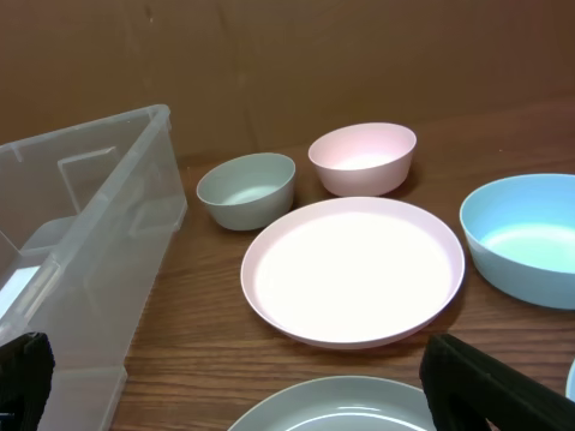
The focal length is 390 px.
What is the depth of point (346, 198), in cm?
41.1
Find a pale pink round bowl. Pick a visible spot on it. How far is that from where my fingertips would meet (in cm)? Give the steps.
Where the fingertips would meet: at (231, 356), depth ≈ 9.5 cm
Pale pink round bowl: at (359, 155), depth ≈ 50.0 cm
Ahead = object depth − fingertip depth = 50.0 − 9.5 = 40.5 cm
Right of the fingertips ≈ 16.4 cm
Down from the fingertips ≈ -10.9 cm
Total distance = √(ahead² + right² + down²) = √(40.5² + 16.4² + (-10.9)²) = 45.0 cm
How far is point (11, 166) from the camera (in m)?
0.523
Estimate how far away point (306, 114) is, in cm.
58.9
